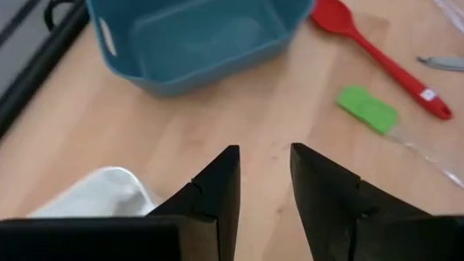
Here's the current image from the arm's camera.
(1) Can you tell me the distance from the gripper's fingers to the white tub at (101, 194)?
Solution: 17.1 cm.
